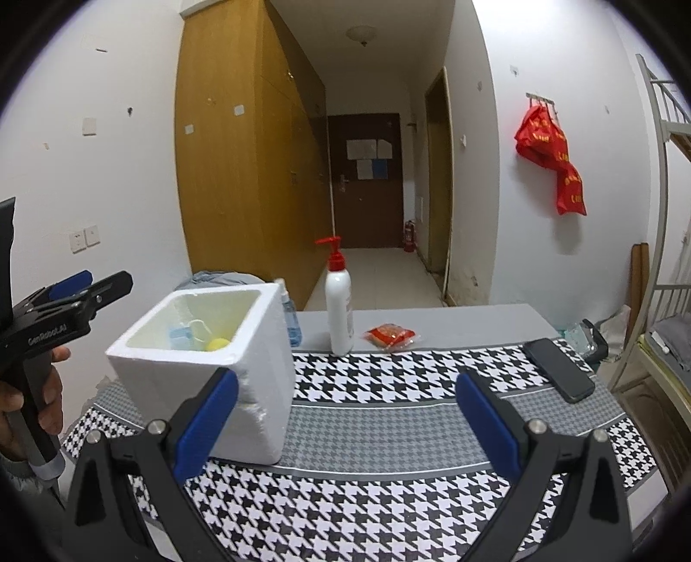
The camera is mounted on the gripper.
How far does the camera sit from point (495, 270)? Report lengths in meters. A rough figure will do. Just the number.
1.3
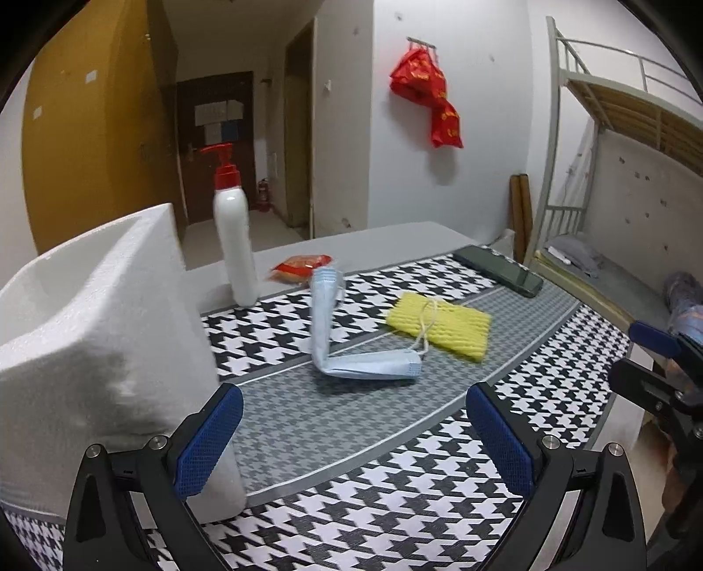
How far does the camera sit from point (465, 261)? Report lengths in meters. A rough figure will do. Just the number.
0.4
